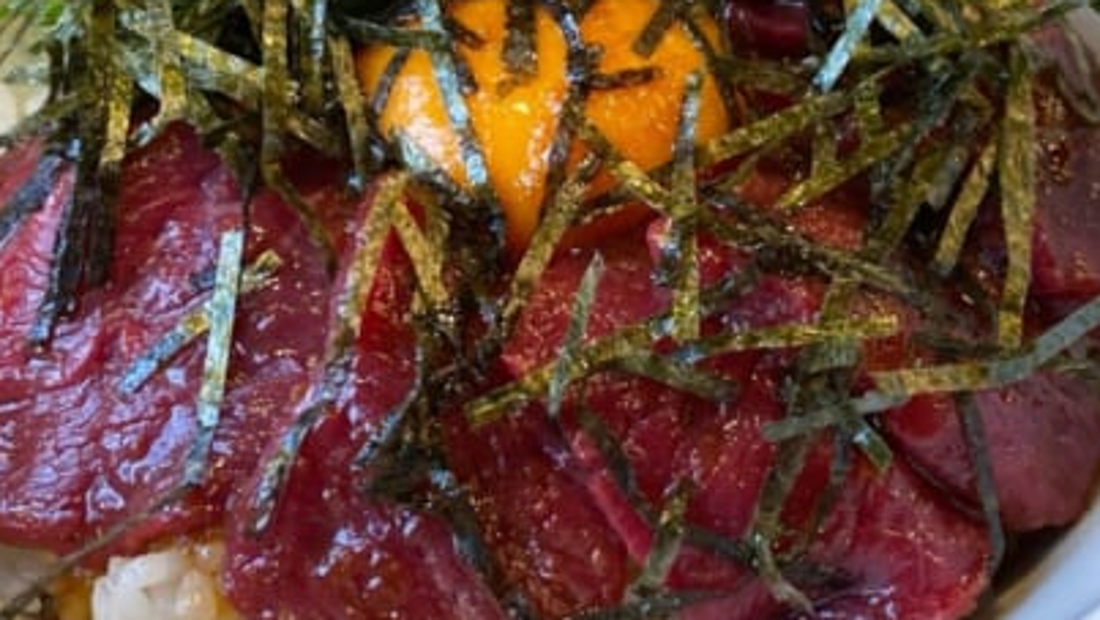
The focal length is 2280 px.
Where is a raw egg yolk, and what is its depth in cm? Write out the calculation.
Location: (544, 91)
Opposite edges: (378, 118), (711, 72)
Size in the image = sqrt((711 - 378)**2 + (118 - 72)**2) = 336 px
Actual size ~ 3.7 cm
Distance from the camera = focal length * actual size / size in the image = 2280 * 3.7 / 336 = 25.1 cm
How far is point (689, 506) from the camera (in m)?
0.234
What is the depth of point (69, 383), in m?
0.252
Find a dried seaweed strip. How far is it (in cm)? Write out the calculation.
Location: (1016, 195)
Opposite edges: (1011, 348), (1022, 47)
Size in the image = sqrt((1022 - 1011)**2 + (348 - 47)**2) = 301 px
Actual size ~ 3.2 cm
Distance from the camera = focal length * actual size / size in the image = 2280 * 3.2 / 301 = 24.2 cm
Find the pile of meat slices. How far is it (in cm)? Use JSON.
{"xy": [509, 465], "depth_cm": 23.7}
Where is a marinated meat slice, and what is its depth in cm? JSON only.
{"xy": [421, 539], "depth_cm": 23.4}
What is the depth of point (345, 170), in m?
0.258
